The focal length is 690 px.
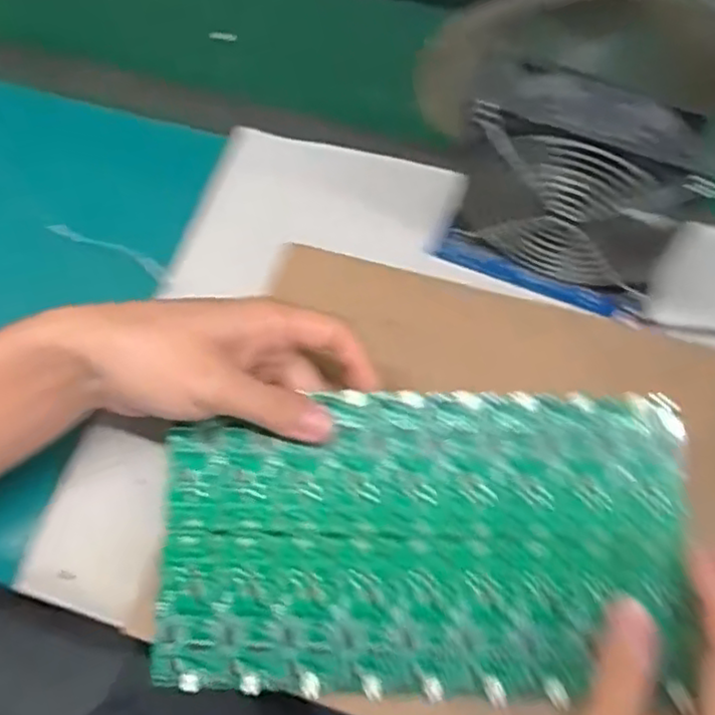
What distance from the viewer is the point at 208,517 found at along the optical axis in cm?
34.8

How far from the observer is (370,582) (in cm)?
33.8

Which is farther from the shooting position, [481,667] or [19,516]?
[19,516]

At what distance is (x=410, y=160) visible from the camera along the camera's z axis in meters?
0.464

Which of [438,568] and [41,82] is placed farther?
[41,82]

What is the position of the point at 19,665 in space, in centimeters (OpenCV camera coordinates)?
(-46.7, 42.5, 99.5)

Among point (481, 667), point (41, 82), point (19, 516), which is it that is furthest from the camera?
point (41, 82)

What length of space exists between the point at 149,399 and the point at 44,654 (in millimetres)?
836

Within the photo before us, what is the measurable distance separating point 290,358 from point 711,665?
0.748ft

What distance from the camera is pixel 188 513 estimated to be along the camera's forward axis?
1.143ft

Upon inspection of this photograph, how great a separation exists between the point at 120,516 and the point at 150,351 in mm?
108

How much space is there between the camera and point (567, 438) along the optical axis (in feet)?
1.118

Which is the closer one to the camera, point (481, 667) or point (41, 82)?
point (481, 667)

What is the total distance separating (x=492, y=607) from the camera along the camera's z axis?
333mm

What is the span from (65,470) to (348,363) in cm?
17.2

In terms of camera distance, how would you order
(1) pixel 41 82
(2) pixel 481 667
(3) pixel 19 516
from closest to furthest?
1. (2) pixel 481 667
2. (3) pixel 19 516
3. (1) pixel 41 82

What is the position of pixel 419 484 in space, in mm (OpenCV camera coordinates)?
(31, 62, 344)

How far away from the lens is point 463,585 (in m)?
0.336

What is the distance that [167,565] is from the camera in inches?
13.66

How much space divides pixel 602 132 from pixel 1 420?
32.3cm

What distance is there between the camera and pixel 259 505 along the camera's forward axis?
0.348 metres

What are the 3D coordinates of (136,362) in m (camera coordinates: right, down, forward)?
(-0.104, 0.002, 0.328)

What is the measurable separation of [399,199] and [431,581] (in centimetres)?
24.5
